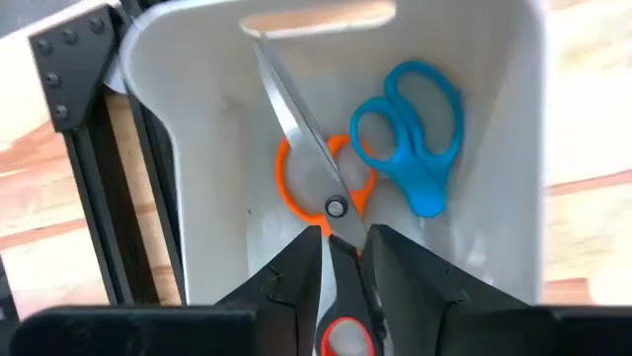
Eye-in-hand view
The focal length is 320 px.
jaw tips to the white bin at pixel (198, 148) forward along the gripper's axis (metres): 0.055
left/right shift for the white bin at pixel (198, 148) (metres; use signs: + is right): -0.069
